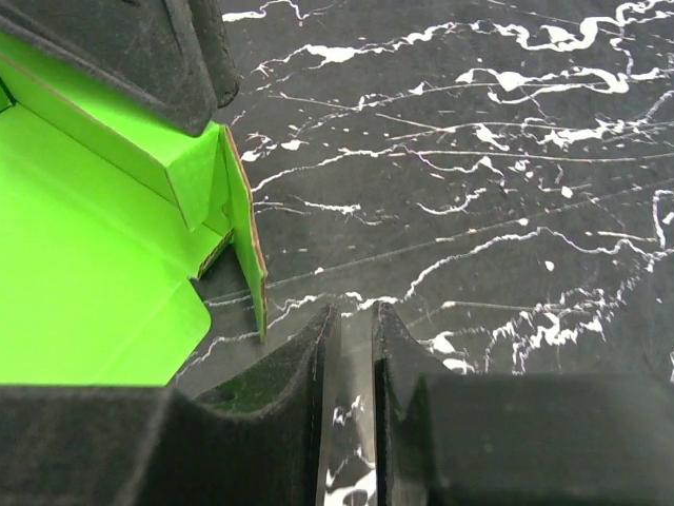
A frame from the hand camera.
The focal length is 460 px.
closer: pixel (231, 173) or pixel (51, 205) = pixel (231, 173)
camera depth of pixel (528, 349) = 20.9 cm
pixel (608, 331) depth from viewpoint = 21.7 cm
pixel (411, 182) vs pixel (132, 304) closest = pixel (132, 304)
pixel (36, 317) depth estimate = 19.1 cm
